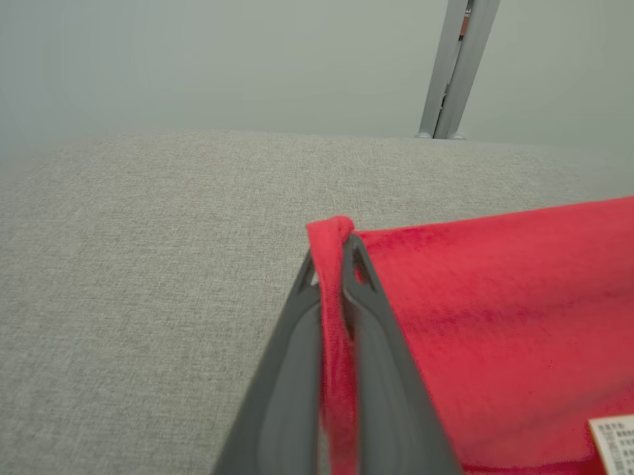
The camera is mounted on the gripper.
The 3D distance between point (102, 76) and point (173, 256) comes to fifty-three centimetres.
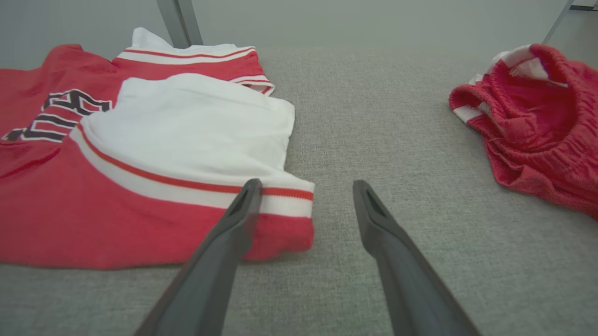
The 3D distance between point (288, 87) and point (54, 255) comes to twenty centimetres.
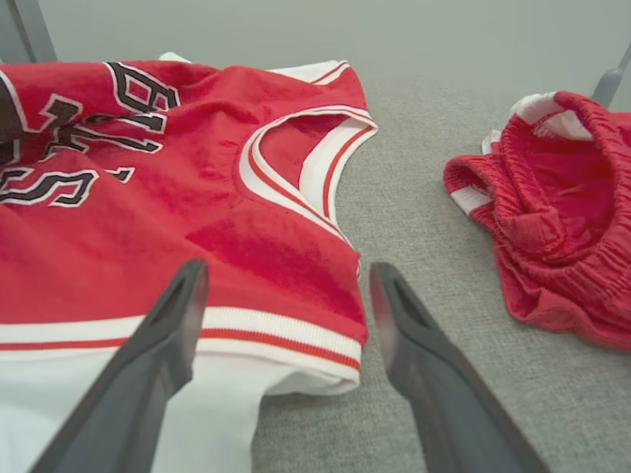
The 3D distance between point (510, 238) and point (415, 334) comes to twelve centimetres.
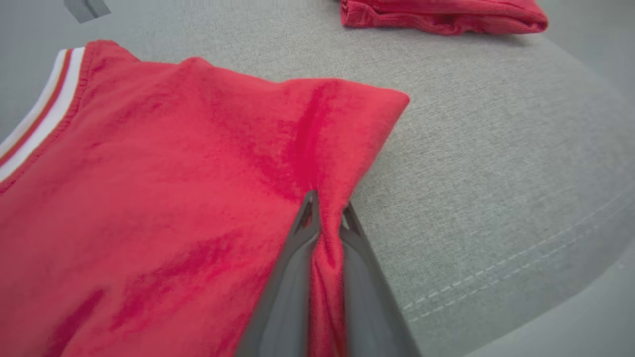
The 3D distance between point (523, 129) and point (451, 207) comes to seven centimetres.
